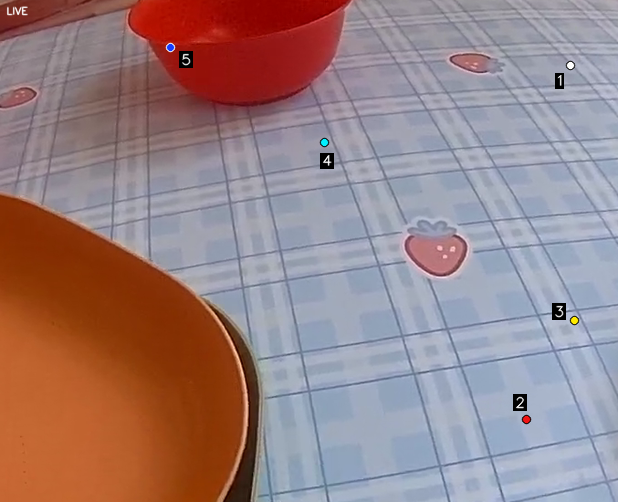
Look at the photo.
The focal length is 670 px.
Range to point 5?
approx. 31.9 cm
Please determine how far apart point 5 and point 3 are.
approx. 21.8 cm
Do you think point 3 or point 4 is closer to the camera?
point 3
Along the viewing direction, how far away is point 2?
approx. 21.3 cm
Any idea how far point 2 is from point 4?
approx. 16.9 cm
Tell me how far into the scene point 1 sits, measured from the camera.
approx. 38.3 cm
